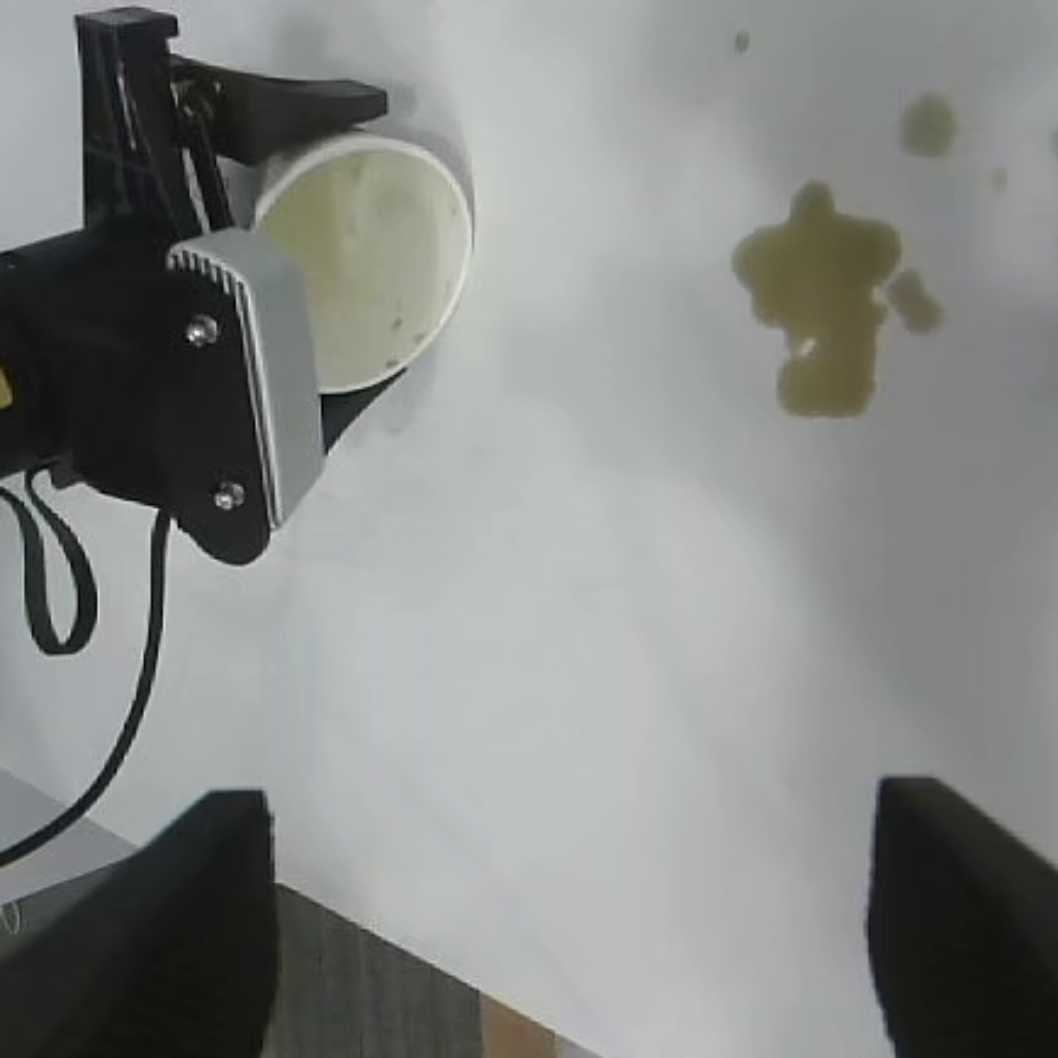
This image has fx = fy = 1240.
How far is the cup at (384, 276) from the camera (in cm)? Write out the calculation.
Physical span ≈ 7.8 cm
Opposite edges: (339, 138), (413, 362)
Span in the image = √((413 - 339)² + (362 - 138)²) = 236 px
Distance from the camera = focal length × physical span / span in the image = 1240 × 7.8 / 236 = 41.0 cm
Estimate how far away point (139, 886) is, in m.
0.098
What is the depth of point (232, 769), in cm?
57.0
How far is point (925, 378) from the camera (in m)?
0.321
